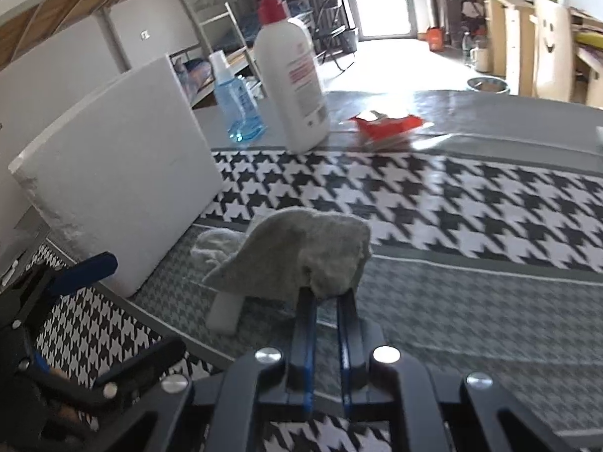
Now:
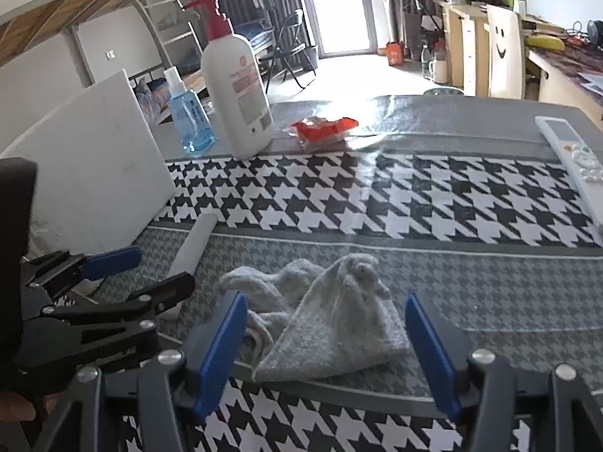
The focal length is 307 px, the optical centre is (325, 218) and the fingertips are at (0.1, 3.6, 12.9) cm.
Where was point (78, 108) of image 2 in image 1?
[118, 96]
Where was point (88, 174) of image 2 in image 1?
[130, 170]
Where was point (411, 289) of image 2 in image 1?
[485, 315]
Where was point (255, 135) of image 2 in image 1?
[312, 128]
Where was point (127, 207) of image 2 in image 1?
[174, 204]
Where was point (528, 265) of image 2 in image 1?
[594, 293]
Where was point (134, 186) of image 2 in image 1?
[181, 182]
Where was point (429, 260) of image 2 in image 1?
[503, 284]
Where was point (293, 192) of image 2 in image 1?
[357, 196]
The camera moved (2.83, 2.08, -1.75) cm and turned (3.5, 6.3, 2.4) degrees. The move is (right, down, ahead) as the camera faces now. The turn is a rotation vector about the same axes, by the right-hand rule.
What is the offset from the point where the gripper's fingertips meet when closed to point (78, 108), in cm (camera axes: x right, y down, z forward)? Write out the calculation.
Same point in image 1: (118, 96)
Lens distortion: too large to triangulate
Depth by eye: about 19.4 cm
Right of the camera: about -22.3 cm
Down from the camera: about -9.9 cm
From the fingertips = (right, down, depth) - fingertips = (-22.3, -9.9, 19.4) - (0.1, 3.6, 12.9) = (-22.4, -13.5, 6.5) cm
Is that point where the fingertips would close? no
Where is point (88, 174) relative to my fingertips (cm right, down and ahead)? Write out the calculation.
Same point in image 1: (130, 170)
Lens distortion: too large to triangulate
Depth by eye: about 21.7 cm
Right of the camera: about -21.9 cm
Down from the camera: about -4.1 cm
From the fingertips = (right, down, depth) - fingertips = (-21.9, -4.1, 21.7) - (0.1, 3.6, 12.9) = (-22.0, -7.7, 8.8) cm
Is that point where the fingertips would close? no
